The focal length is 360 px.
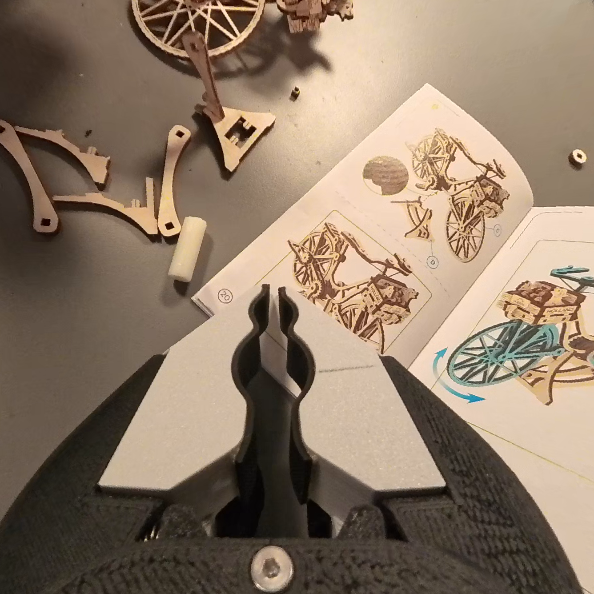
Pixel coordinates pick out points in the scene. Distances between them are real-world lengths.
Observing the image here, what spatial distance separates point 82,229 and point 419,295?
0.149 metres

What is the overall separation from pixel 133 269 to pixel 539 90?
0.261 m

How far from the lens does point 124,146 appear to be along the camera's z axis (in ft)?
0.537

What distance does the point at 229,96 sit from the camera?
0.610ft

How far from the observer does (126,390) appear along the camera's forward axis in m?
0.082

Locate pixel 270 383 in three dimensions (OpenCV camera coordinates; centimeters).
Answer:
(-1.1, 3.6, 14.5)

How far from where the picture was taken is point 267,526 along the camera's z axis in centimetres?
12.7

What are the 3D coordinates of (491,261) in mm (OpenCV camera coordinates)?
(95, -16, 184)

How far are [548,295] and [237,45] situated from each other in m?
0.185

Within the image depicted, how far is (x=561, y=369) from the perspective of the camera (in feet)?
0.440

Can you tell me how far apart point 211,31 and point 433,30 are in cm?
13.6

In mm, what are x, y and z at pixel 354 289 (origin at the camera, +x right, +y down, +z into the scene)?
(25, -2, 163)

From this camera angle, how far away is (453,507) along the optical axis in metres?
0.061

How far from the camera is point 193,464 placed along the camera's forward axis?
0.065 metres

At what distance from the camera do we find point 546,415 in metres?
0.125

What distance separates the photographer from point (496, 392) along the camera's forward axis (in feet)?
0.447
